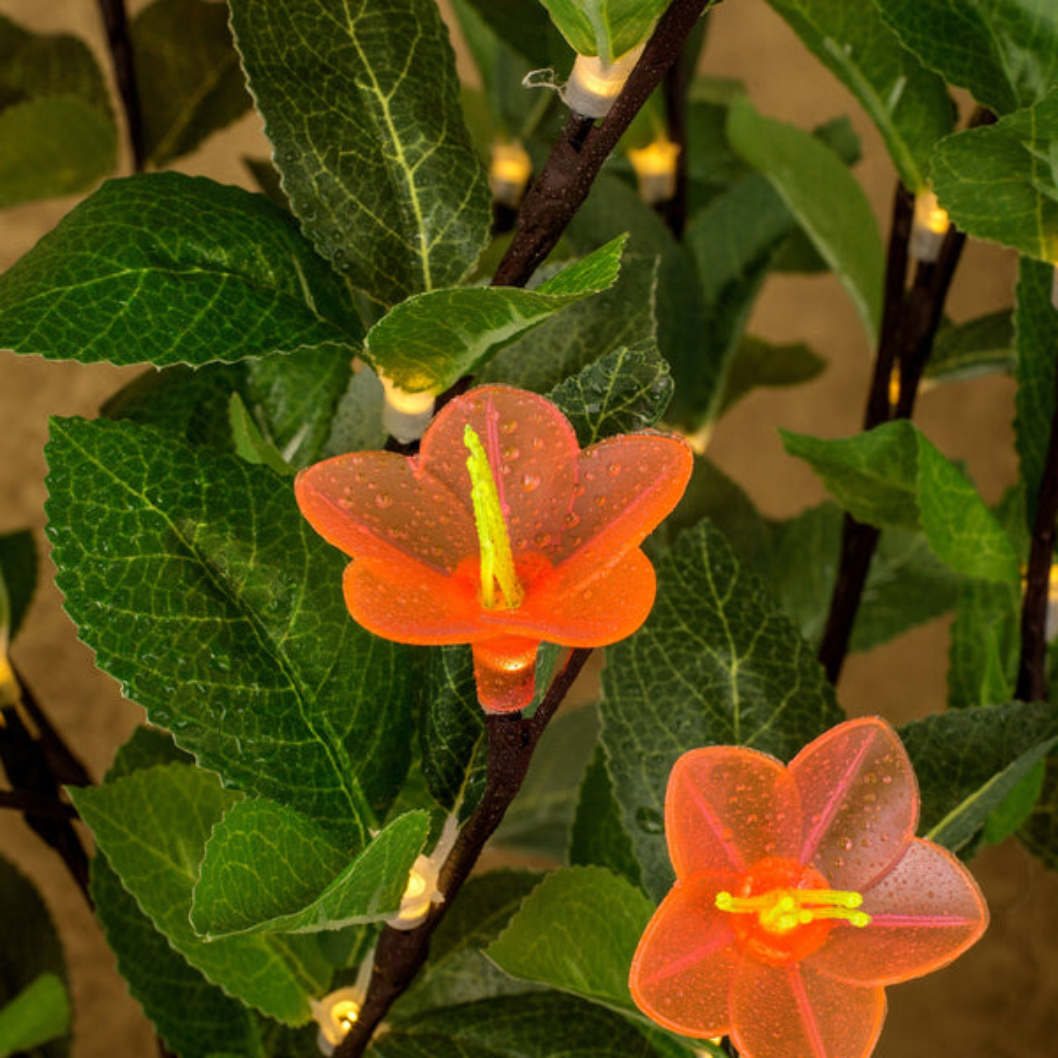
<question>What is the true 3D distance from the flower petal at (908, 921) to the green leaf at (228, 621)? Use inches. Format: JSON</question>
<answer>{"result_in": 3.8}</answer>
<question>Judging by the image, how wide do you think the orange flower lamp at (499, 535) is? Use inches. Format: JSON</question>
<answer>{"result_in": 1.7}</answer>
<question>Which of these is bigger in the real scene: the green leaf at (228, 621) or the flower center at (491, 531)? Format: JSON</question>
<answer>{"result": "green leaf"}</answer>
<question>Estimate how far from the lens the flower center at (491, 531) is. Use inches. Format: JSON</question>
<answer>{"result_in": 9.5}</answer>
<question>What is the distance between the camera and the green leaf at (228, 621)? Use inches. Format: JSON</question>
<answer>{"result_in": 10.8}</answer>
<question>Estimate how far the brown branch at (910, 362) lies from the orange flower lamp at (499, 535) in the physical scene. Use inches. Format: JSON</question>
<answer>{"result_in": 5.9}</answer>
